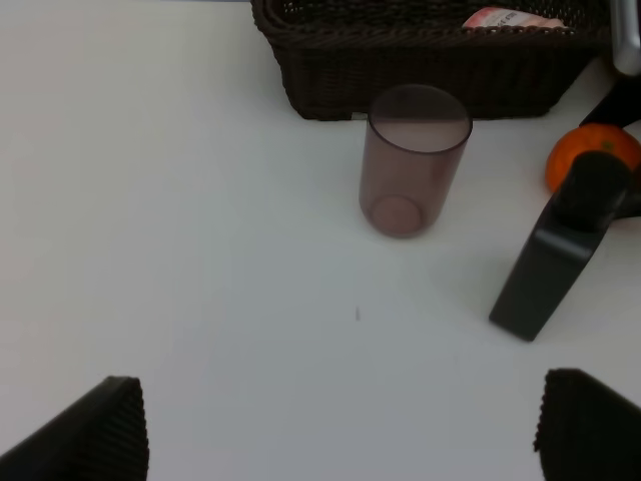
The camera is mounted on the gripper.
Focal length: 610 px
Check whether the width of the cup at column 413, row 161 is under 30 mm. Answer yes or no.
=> no
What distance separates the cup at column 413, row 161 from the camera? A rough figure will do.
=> 386 mm
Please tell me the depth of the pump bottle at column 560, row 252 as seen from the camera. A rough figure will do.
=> 338 mm
